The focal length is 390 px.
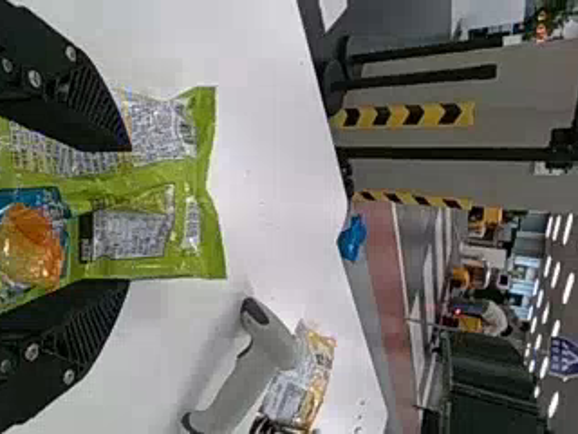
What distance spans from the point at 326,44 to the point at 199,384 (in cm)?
230.7

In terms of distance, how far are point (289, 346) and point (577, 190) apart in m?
2.408

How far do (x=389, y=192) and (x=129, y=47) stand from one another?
2.616 meters

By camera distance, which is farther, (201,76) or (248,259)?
(248,259)

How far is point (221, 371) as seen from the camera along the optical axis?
0.453 meters

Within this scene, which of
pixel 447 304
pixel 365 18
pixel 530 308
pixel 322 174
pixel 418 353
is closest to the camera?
pixel 322 174

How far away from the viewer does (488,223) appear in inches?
416.86

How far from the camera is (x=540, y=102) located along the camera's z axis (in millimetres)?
2108

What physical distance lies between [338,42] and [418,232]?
387.0 cm

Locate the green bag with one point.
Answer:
(129,194)

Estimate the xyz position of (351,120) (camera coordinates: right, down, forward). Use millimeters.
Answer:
(384, -610, 2507)

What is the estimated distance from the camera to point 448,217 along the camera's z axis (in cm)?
834.6

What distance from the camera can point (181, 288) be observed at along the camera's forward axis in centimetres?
38.1

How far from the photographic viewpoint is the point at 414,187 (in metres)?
2.671

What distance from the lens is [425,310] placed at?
7.185 meters

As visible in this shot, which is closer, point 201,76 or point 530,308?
point 201,76

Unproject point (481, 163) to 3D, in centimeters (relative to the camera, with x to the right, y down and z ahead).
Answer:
(111.2, -31.1, 237.8)

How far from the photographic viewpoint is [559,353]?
4.409 m
